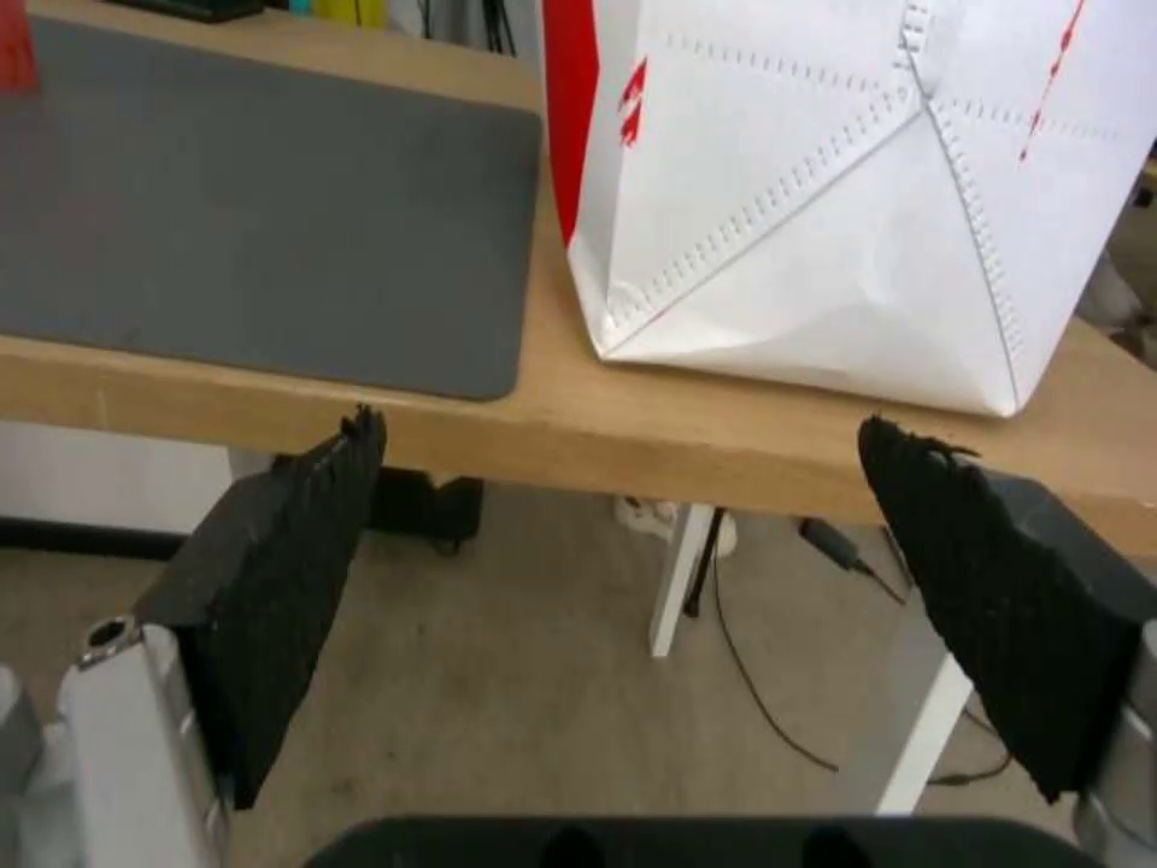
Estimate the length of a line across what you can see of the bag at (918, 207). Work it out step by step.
Real size: about 22.1 cm
Edge pixels: (558, 207), (1120, 207)
Apparent size = 1120 - 558 = 562 px
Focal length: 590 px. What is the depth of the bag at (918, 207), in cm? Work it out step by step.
Depth = focal length * real size / apparent size = 590 * 22.1 / 562 = 23.2 cm
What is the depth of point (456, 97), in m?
0.540
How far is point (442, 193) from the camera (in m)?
0.370
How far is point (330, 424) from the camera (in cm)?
21.1
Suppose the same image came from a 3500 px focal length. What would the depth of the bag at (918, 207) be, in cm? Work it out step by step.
Depth = focal length * real size / apparent size = 3500 * 22.1 / 562 = 137.6 cm
